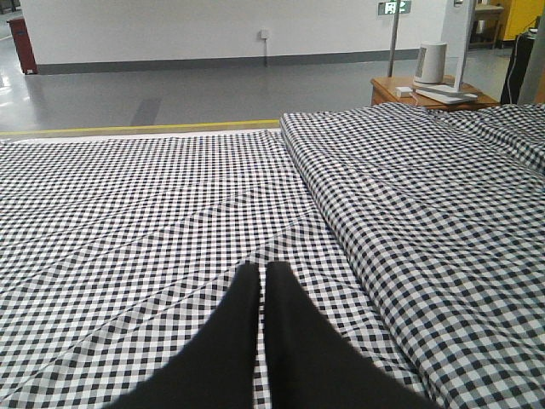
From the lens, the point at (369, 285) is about 73cm away.
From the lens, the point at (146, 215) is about 102cm away.
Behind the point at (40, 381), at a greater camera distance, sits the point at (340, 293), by 15cm.
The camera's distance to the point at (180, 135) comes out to 151cm.
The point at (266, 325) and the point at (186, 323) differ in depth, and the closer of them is the point at (266, 325).
